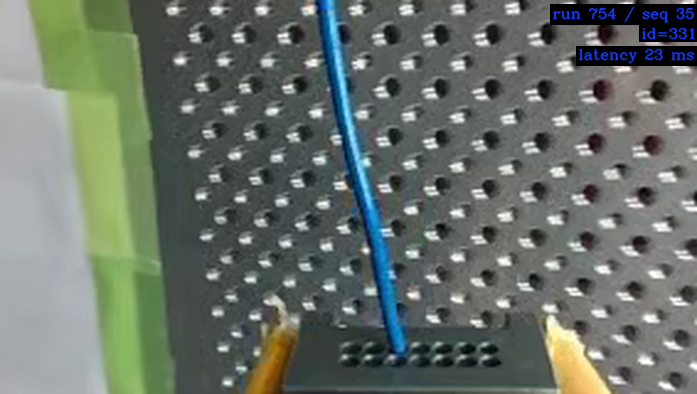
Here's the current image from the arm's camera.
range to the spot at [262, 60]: 31.2 cm
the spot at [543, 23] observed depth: 26.9 cm
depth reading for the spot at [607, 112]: 27.1 cm
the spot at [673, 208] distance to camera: 27.4 cm
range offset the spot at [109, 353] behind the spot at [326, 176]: 7.9 cm
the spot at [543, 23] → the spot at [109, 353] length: 27.6 cm
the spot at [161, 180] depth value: 35.0 cm
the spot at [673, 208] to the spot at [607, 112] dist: 4.5 cm
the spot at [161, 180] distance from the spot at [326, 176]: 8.2 cm
